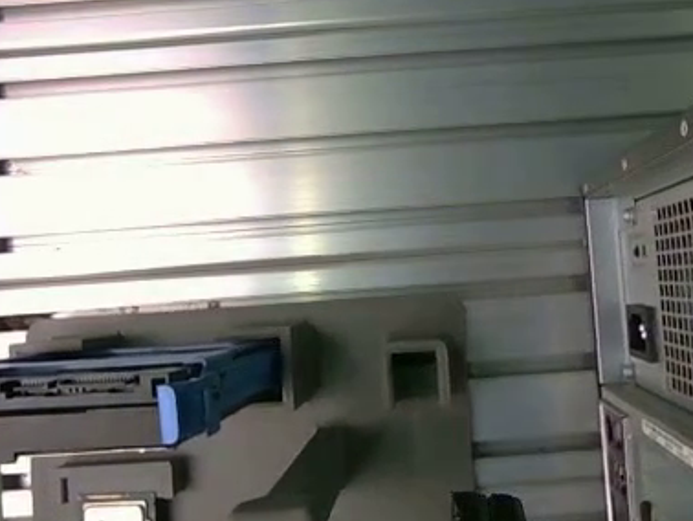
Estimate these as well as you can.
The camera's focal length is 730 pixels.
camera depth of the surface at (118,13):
38.6 cm
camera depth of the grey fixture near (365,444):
36.0 cm
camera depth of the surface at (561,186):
35.6 cm
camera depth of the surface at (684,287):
25.5 cm
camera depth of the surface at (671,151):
21.7 cm
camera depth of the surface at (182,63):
38.1 cm
